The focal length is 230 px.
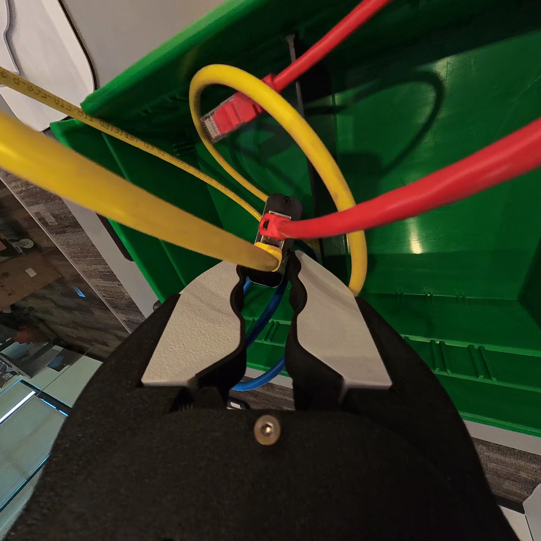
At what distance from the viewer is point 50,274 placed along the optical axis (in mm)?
2399

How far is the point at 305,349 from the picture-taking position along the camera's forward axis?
71 millimetres

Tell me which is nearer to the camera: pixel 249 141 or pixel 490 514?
pixel 490 514

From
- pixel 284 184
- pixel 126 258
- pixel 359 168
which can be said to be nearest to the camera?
pixel 359 168

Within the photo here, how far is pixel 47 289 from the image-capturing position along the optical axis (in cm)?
296.7

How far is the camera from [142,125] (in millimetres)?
157

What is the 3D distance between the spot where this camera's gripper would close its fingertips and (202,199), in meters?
0.128

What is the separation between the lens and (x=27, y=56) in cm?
22.5

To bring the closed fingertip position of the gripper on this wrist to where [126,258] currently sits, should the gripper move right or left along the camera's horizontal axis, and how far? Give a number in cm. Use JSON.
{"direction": "left", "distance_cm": 23.6}

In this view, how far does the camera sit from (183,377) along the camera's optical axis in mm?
63

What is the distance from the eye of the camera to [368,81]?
14.5 centimetres

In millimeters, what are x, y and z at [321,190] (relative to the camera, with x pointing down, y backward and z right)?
(-48, -136, 31)

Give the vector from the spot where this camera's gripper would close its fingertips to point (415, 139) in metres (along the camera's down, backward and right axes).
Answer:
(-0.079, -0.008, 0.098)

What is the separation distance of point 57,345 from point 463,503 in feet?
20.660

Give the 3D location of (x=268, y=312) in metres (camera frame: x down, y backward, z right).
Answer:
(0.026, -0.137, -0.001)

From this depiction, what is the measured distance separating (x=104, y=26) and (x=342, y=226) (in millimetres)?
280

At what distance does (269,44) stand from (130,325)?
3009 millimetres

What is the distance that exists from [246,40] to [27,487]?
454.2cm

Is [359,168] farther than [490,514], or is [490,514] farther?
[359,168]

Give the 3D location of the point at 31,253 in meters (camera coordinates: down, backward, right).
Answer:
(-0.174, -2.277, -2.401)

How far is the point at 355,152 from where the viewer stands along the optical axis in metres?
0.169

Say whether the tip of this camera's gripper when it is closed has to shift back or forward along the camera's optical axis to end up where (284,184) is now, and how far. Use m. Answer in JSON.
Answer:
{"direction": "forward", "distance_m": 0.059}

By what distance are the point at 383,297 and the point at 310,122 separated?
16.6 cm

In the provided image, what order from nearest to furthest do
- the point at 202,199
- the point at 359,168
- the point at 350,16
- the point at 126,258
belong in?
the point at 350,16 → the point at 359,168 → the point at 202,199 → the point at 126,258

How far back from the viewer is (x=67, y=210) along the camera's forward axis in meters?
1.685

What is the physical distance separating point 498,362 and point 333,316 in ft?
0.509

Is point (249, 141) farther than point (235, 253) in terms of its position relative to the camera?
Yes
